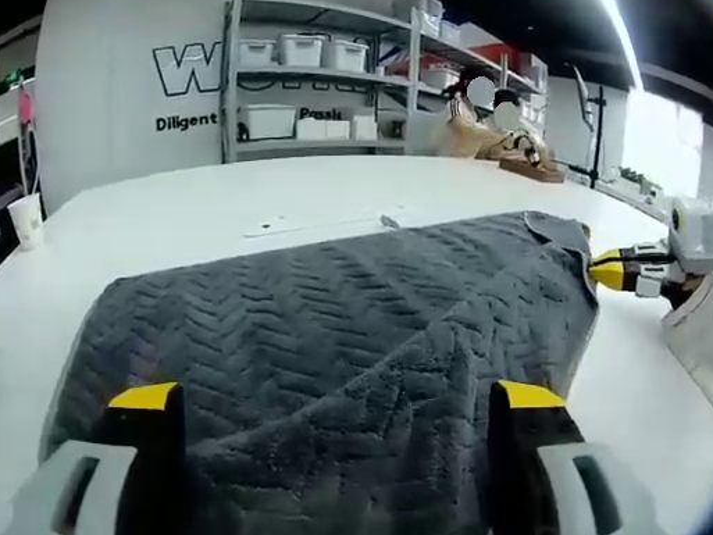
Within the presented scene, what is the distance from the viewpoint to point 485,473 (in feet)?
0.355

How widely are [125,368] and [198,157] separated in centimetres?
250.8

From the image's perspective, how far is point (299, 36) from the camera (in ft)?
5.046

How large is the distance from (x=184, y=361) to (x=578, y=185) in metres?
1.800

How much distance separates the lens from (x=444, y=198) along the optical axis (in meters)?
0.559

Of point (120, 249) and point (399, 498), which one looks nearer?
point (399, 498)

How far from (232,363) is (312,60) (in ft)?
7.082

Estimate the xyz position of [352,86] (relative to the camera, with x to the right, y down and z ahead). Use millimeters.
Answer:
(-11, -1802, 2549)

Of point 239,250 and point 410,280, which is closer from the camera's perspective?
point 410,280

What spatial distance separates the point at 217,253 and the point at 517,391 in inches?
11.57

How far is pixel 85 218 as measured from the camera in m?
0.370

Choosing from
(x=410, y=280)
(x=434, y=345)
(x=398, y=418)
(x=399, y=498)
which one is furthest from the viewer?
(x=410, y=280)

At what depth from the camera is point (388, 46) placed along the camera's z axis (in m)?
2.502

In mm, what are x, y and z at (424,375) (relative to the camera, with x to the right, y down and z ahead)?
(42, 65, 167)

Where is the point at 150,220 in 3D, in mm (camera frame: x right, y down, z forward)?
(-317, -72, 371)

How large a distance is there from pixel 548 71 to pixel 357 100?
168.85 inches

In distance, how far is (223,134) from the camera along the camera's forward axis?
6.965 feet

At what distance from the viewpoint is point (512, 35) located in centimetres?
301.7

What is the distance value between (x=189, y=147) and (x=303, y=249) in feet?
7.839

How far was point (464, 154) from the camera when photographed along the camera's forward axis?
1541 mm

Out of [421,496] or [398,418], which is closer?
[421,496]

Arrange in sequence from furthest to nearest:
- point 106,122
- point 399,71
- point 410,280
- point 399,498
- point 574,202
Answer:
point 399,71, point 106,122, point 574,202, point 410,280, point 399,498

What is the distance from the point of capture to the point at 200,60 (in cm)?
172.4
